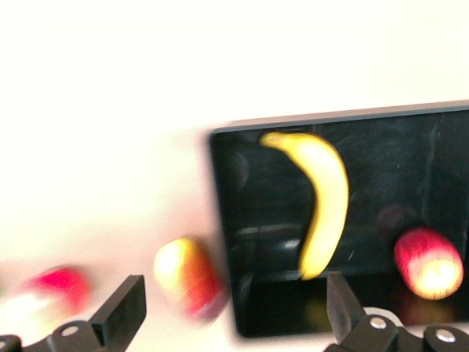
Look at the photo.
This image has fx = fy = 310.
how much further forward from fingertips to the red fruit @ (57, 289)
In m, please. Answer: 0.210 m.
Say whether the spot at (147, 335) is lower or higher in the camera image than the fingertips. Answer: Lower.
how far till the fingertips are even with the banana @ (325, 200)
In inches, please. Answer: 7.6 in.
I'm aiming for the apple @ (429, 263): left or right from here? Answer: Right.
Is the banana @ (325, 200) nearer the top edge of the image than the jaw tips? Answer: Yes.
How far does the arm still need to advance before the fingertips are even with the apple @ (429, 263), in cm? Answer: 18.2 cm.
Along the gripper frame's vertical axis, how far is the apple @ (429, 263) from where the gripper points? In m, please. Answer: Down by 0.067 m.
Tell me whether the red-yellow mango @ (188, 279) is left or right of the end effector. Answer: Left.
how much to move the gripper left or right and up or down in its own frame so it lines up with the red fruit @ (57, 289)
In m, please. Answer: Left by 0.241 m, down by 0.114 m.
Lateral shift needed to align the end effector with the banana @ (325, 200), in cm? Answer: Right by 8.8 cm.
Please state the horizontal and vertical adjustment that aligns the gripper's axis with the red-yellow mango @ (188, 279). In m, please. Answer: Left by 0.073 m, down by 0.096 m.
